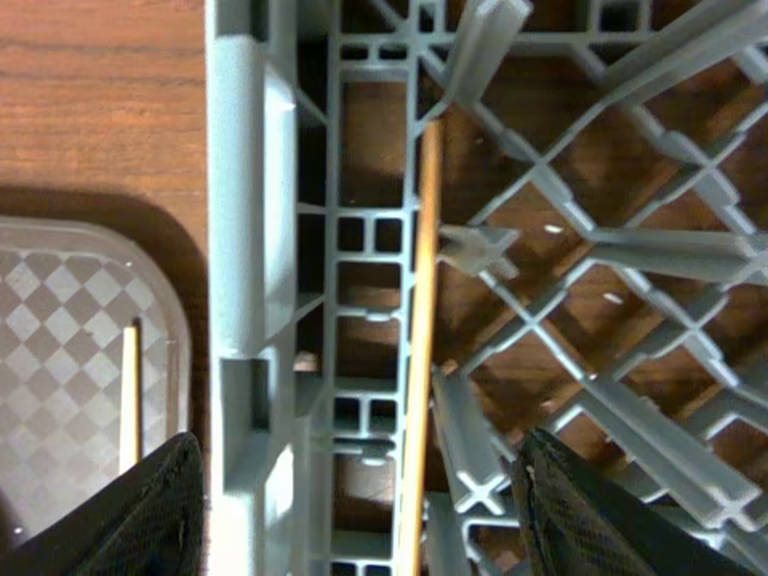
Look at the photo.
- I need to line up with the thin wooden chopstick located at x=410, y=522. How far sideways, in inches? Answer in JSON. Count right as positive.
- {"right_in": 0.8}
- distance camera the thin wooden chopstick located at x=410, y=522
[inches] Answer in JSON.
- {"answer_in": 7.1}
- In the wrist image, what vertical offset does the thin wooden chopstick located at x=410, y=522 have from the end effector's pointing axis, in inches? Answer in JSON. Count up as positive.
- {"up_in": -3.1}
